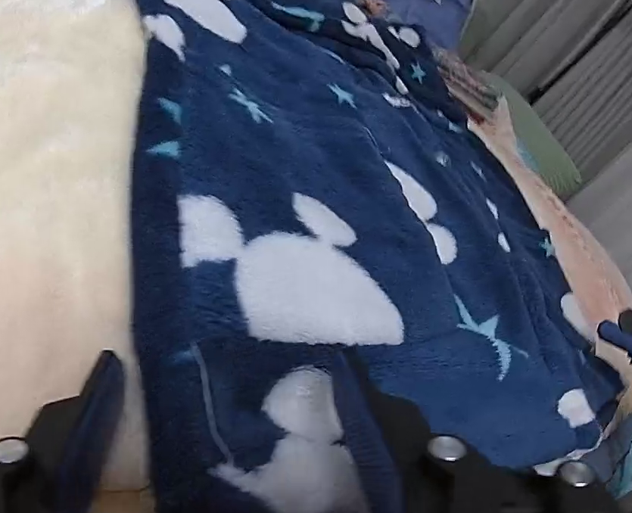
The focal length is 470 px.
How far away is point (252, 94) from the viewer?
217 mm

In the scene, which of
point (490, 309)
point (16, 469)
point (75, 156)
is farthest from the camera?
point (490, 309)

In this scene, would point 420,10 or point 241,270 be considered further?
point 420,10

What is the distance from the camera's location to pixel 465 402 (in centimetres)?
17.0

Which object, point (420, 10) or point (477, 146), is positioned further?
point (420, 10)

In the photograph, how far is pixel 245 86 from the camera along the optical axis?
0.22 metres

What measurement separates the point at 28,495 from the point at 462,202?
0.29m

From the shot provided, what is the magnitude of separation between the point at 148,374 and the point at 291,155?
0.12 m

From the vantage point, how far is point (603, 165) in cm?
128.8

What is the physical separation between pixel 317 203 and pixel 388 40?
355mm

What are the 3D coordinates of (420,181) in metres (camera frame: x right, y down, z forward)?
(0.067, -0.046, 0.288)

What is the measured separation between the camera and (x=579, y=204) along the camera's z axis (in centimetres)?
134.7

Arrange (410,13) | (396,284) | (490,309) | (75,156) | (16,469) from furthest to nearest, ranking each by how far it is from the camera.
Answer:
(410,13), (490,309), (396,284), (75,156), (16,469)

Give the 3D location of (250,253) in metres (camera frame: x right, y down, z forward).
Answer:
(-0.021, -0.001, 0.148)

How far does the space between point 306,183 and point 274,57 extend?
0.375 feet

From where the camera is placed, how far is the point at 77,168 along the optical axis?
0.448 feet

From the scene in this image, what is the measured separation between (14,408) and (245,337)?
0.06 m

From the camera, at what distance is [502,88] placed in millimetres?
1448

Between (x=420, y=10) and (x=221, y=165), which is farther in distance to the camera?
(x=420, y=10)

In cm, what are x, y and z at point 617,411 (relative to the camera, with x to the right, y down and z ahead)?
(26.3, 13.0, 32.3)

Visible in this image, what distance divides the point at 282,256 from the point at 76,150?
7.9 centimetres

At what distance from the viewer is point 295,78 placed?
0.26 m

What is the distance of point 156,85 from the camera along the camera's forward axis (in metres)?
0.18
